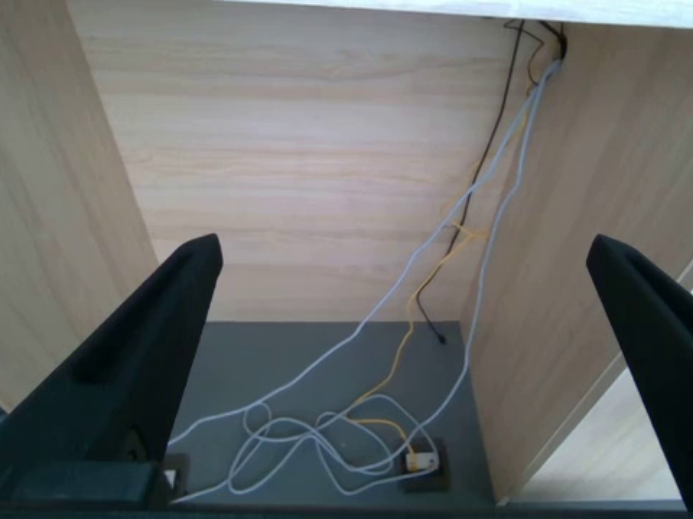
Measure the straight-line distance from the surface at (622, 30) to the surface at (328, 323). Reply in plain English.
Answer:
Straight-line distance, the surface at (622, 30) to the surface at (328, 323): 82.5 cm.
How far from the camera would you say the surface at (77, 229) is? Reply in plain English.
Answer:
The camera is separated from the surface at (77, 229) by 72.7 cm.
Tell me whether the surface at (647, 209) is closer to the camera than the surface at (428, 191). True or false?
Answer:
true
